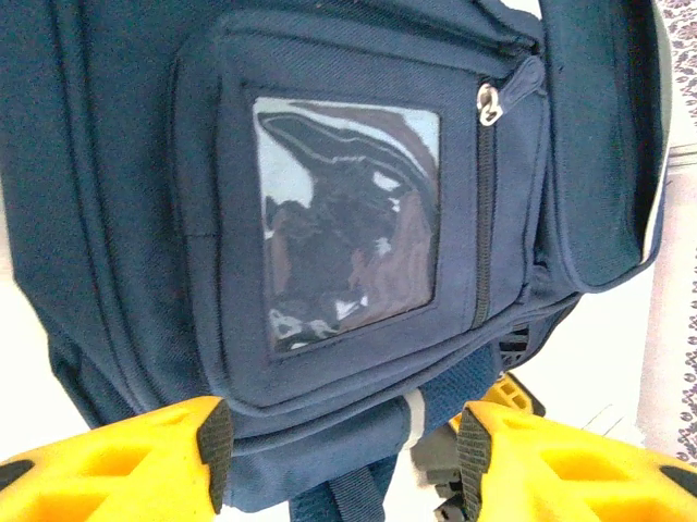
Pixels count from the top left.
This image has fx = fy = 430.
Input: Of the gripper's left or right sides in the wrist camera view, which one has the zipper at x=494, y=102?
Output: Right.
Input: Compared with the spot now at the image centre, does the zipper at x=494, y=102 slip out of the picture later or earlier when the camera turns left?
Output: Earlier.
